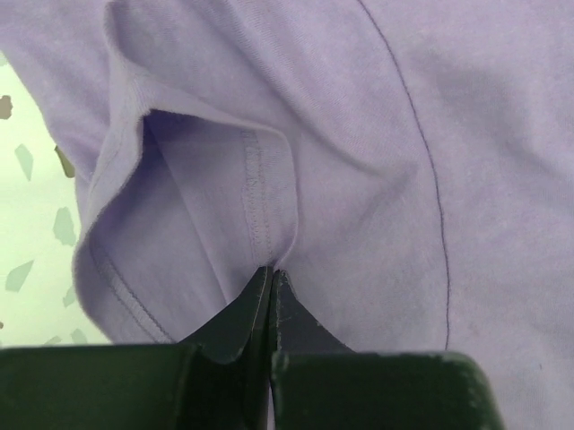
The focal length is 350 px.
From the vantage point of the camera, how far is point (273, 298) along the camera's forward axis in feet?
0.35

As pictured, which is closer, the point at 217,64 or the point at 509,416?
the point at 217,64

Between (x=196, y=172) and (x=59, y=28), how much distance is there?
0.08 m

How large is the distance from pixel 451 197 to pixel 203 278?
0.11 m

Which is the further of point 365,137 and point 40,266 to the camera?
point 40,266

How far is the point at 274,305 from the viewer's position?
0.10m

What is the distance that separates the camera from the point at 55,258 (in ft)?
0.51

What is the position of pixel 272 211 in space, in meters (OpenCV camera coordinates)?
(-0.008, -0.002, 0.140)

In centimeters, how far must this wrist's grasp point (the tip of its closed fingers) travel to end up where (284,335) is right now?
7.0

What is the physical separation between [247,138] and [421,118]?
2.73 inches

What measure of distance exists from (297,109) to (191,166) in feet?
0.16

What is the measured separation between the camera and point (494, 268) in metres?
0.15

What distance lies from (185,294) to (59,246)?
0.06 metres

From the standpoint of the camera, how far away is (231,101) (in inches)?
5.32

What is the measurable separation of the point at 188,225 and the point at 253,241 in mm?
29

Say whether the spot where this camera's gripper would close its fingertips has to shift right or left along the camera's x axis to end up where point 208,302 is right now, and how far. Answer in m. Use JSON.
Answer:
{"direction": "left", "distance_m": 0.028}

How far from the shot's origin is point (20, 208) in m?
0.15

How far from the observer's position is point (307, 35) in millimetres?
131

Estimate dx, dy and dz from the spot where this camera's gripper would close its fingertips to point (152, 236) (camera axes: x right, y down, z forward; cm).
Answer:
(-5.3, -1.7, 0.2)

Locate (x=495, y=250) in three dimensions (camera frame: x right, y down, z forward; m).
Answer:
(0.086, 0.014, 0.146)

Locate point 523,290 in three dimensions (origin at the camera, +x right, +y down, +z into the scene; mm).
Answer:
(99, 31, 149)

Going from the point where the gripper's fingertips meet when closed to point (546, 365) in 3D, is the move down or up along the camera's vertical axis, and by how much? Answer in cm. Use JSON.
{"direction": "down", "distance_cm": 4.2}

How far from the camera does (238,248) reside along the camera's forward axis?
0.14 meters

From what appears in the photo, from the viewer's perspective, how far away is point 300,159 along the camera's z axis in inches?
5.52
